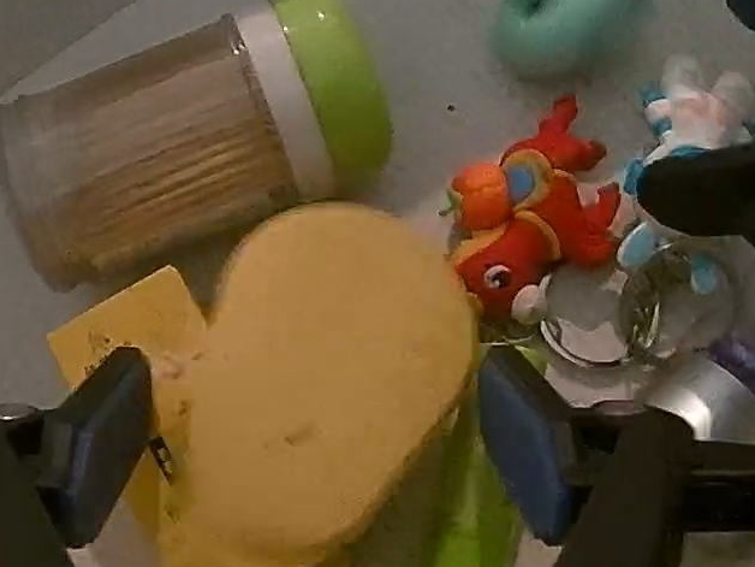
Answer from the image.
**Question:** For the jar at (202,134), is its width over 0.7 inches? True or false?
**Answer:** True

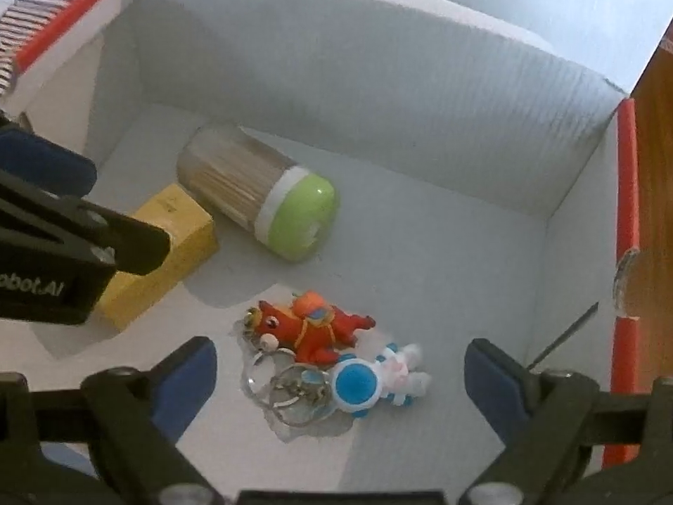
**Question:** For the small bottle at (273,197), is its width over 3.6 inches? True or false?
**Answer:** False

